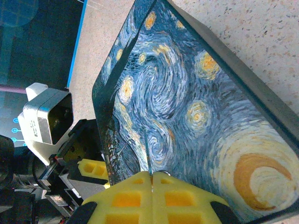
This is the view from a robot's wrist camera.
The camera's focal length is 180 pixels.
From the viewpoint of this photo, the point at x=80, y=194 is 17 cm away.
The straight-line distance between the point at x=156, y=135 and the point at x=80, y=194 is 11 cm.
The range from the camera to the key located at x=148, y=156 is 12 cm.
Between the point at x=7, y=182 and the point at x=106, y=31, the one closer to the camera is the point at x=7, y=182.
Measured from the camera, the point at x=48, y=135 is 17 cm away.
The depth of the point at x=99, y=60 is 42 cm.
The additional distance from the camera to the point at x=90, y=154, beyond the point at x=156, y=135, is 11 cm.
